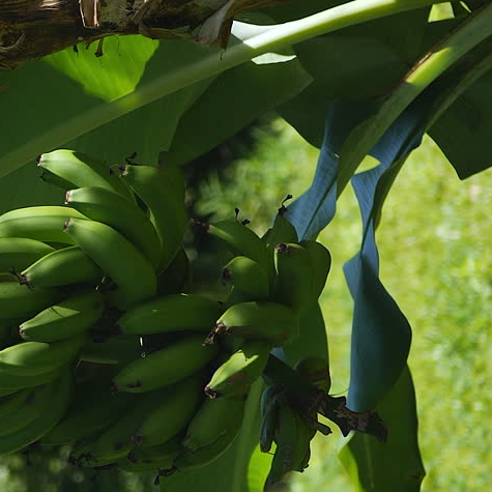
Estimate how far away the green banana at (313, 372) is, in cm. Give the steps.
Endpoints: (322, 358), (323, 392)
Actual span ≈ 3.9 cm
Apparent span = √((323 - 322)² + (392 - 358)²) = 34 px
Focal length ≈ 2400 px
Depth = focal length · actual span / apparent span = 2400 · 3.9 / 34 = 275.3 cm
